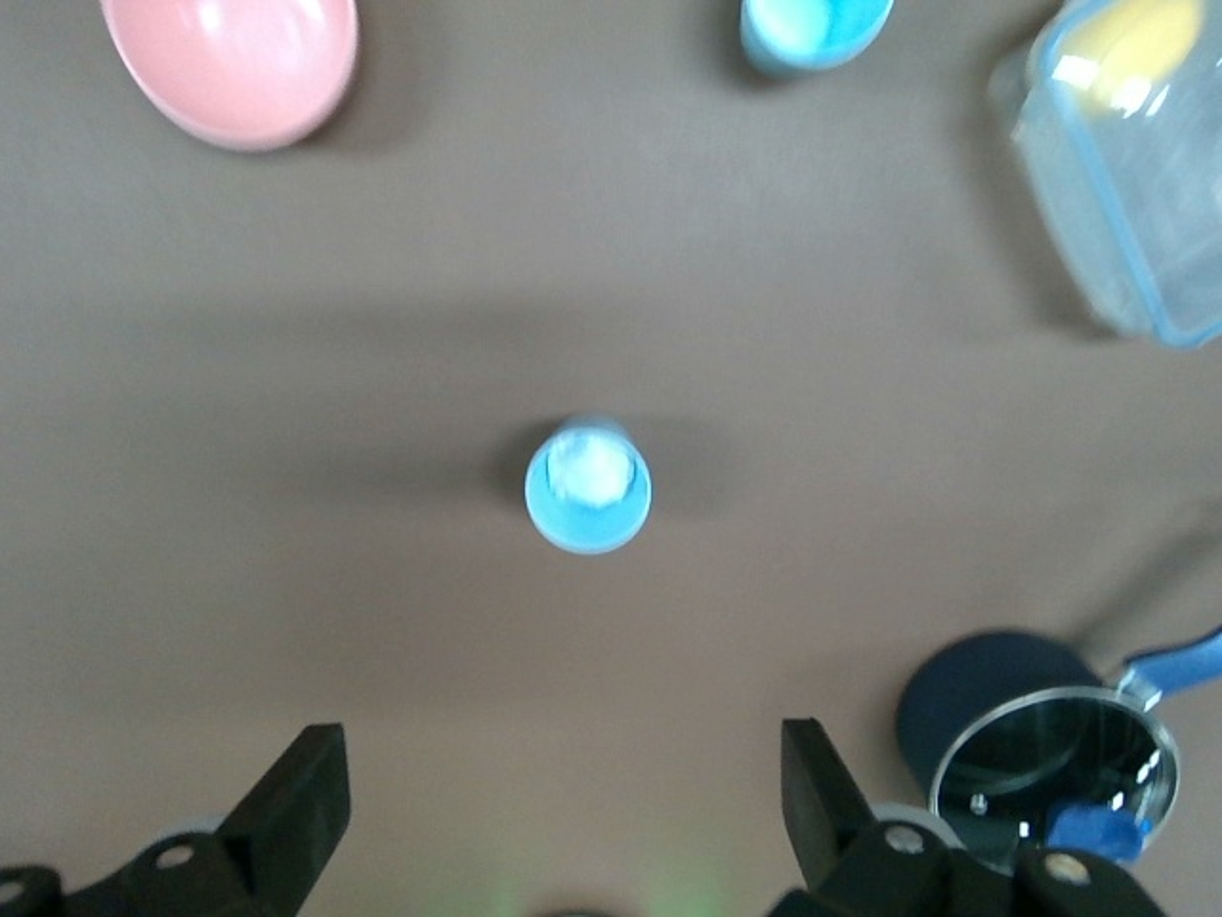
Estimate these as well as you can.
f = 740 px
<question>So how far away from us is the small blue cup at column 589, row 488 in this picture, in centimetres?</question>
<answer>50.1</answer>
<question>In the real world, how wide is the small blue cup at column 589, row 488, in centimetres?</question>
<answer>8.3</answer>
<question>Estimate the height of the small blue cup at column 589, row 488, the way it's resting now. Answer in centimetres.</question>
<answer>6.7</answer>
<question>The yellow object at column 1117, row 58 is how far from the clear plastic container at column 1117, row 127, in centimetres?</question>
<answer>3.4</answer>
